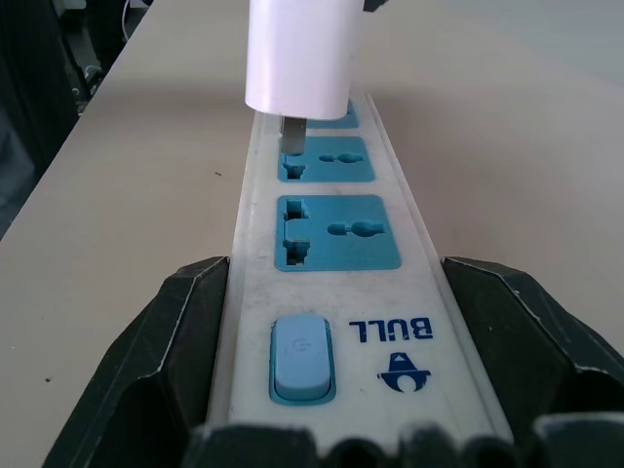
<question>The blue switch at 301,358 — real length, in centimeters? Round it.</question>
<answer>2 cm</answer>
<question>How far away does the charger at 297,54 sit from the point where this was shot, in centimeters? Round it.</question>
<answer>8 cm</answer>
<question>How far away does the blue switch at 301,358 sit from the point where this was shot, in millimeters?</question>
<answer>74 mm</answer>
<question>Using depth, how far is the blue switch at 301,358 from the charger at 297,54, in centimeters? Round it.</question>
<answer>6 cm</answer>
